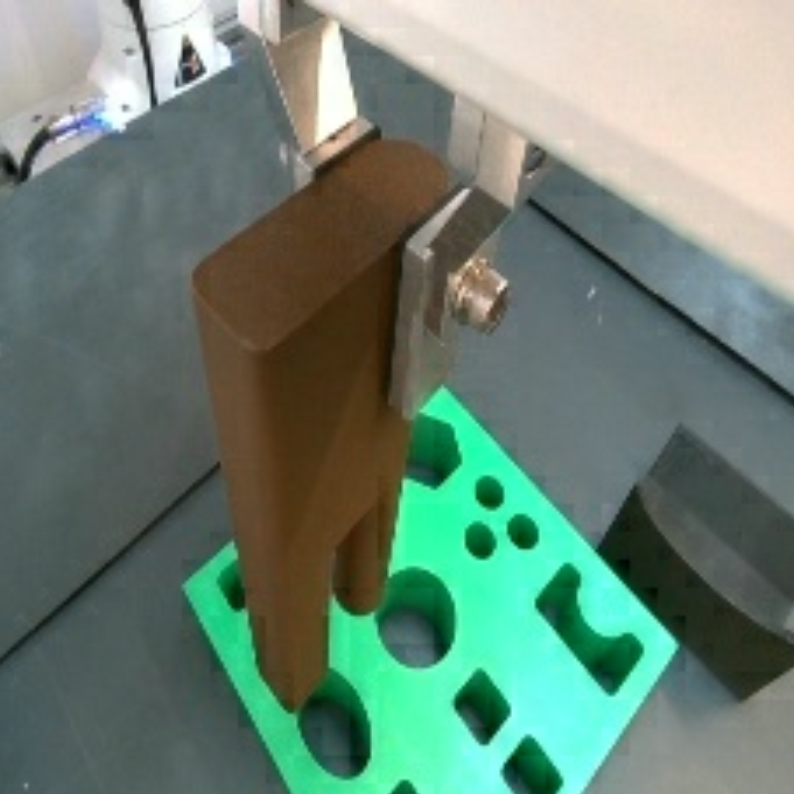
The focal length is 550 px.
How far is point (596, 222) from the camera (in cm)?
60.5
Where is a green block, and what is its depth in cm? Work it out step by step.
Position in the image: (547, 659)
Edges: (286, 781), (594, 556)
Size in pixels = sqrt((594 - 286)^2 + (781 - 556)^2) = 381 px
Physical size: about 23.1 cm
Distance = focal length * physical size / size in pixels = 550 * 23.1 / 381 = 33.3 cm
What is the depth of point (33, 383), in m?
0.389
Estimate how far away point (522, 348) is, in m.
0.529
